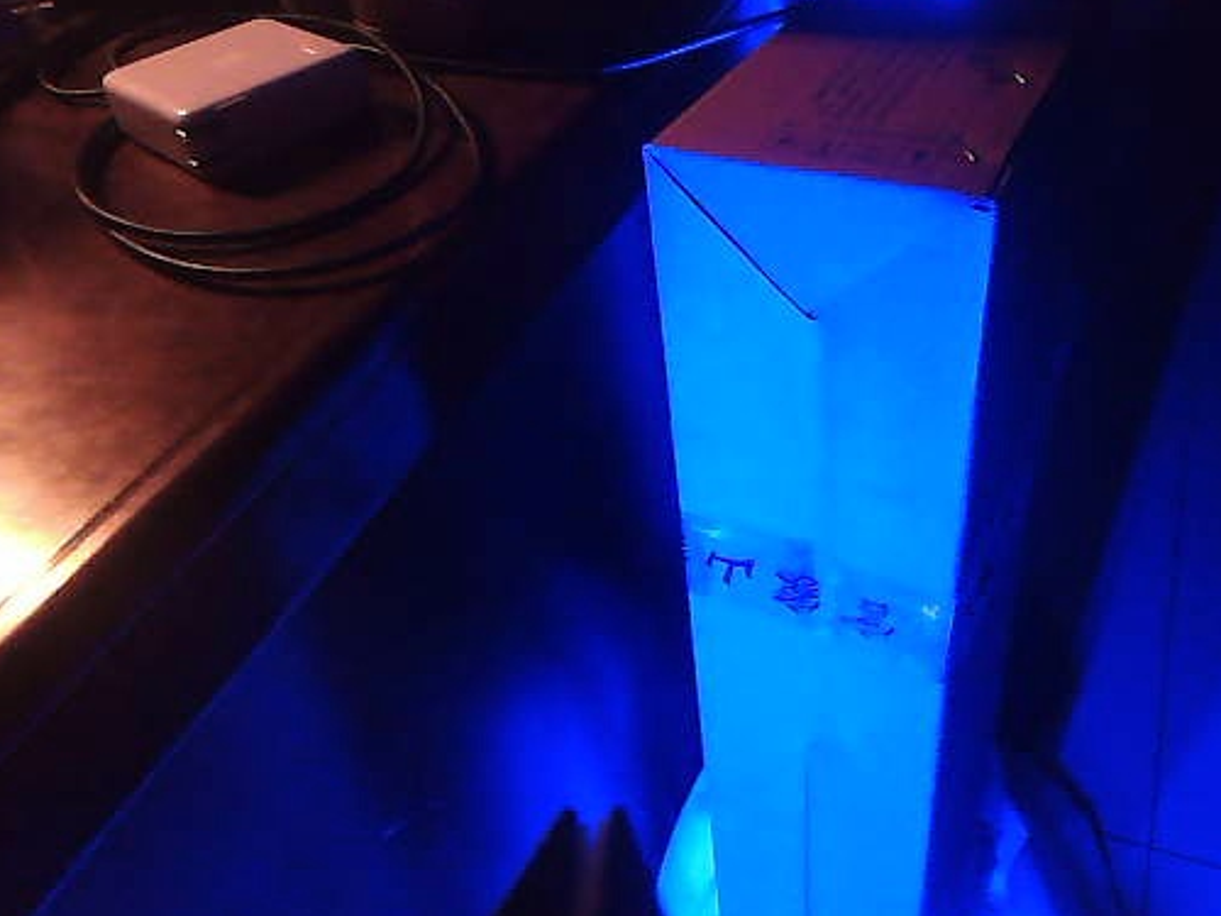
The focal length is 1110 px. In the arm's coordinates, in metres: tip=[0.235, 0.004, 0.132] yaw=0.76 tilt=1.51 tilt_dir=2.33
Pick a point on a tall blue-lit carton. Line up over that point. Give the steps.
Tall blue-lit carton: pixel (853, 428)
Where the gripper would land: below the picture
Error right in the picture ~ 0.045 m
Error up in the picture ~ 0.252 m
Picture right, in the arm's axes = (cos(yaw), sin(yaw)) = (cos(0.76), sin(0.76)) = (0.725, 0.689)
Picture up, in the arm's axes = (-sin(yaw), cos(yaw)) = (-0.689, 0.725)
Move = error right * picture right + error up * picture up = 0.045 * (0.725, 0.689) + 0.252 * (-0.689, 0.725) = (-0.141, 0.214) m
Goal = tip + move = (0.235, 0.004) + (-0.141, 0.214) = (0.094, 0.218) m
Length of the move = sqrt((-0.141)**2 + 0.214**2) = 0.256 m
Lined up before moving (within 0.02 m)? 0.256 >= 0.02, so no
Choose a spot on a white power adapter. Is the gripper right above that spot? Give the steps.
White power adapter: pixel (238, 89)
Where the gripper would land: below the picture
Error right in the picture ~ -0.178 m
Error up in the picture ~ 0.360 m
Picture right, in the arm's axes = (cos(yaw), sin(yaw)) = (cos(0.76), sin(0.76)) = (0.725, 0.689)
Picture up, in the arm's axes = (-sin(yaw), cos(yaw)) = (-0.689, 0.725)
Move = error right * picture right + error up * picture up = -0.178 * (0.725, 0.689) + 0.360 * (-0.689, 0.725) = (-0.377, 0.138) m
Goal = tip + move = (0.235, 0.004) + (-0.377, 0.138) = (-0.142, 0.142) m
Length of the move = sqrt((-0.377)**2 + 0.138**2) = 0.401 m
Lined up (within 0.02 m)? 0.401 >= 0.02, so no
